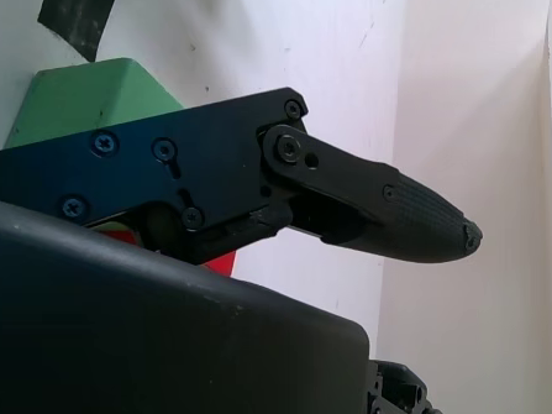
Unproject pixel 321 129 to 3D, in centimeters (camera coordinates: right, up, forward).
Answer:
(4.6, 7.7, 47.7)

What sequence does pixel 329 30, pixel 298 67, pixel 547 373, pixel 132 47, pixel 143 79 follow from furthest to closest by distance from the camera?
pixel 547 373, pixel 329 30, pixel 298 67, pixel 132 47, pixel 143 79

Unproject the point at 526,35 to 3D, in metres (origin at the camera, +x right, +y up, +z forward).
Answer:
(0.516, 0.355, 0.947)

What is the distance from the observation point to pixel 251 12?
0.353m

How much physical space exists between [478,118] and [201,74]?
76.7cm

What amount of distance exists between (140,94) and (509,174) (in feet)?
2.736

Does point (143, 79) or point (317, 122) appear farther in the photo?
point (317, 122)

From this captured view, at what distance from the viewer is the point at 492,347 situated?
2.473 ft

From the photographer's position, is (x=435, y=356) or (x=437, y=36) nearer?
(x=435, y=356)

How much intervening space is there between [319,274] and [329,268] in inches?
1.00

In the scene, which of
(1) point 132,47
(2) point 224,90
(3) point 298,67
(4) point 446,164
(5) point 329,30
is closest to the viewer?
(1) point 132,47

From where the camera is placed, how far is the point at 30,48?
0.195 metres

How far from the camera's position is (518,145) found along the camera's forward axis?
2.883 feet

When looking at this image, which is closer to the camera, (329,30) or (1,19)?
(1,19)

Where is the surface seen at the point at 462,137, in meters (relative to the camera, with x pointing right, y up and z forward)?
(0.361, 0.134, 0.908)

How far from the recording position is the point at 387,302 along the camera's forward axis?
79.3 centimetres

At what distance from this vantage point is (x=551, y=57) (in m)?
0.791

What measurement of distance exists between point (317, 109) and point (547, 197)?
519 millimetres

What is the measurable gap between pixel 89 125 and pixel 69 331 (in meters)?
0.126

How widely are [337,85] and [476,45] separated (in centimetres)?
60.6

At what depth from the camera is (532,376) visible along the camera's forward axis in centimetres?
71.9

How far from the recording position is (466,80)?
0.949 m

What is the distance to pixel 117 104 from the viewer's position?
0.560 feet
